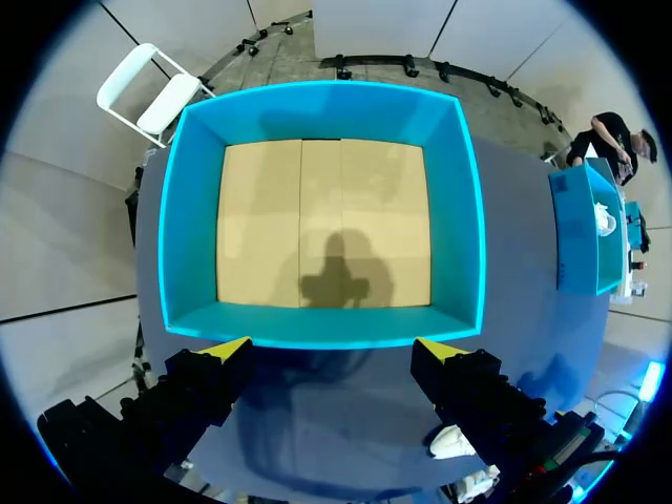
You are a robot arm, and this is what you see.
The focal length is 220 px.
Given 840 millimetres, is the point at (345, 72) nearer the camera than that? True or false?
False.
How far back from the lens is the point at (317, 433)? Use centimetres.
Approx. 34.3 centimetres.
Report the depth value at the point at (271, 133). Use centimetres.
Approx. 31.5 centimetres.
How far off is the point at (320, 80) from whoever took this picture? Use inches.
Approx. 44.9 inches.
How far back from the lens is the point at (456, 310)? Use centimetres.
Approx. 25.6 centimetres.
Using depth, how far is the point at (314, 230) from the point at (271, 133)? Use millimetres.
Approx. 179 millimetres.
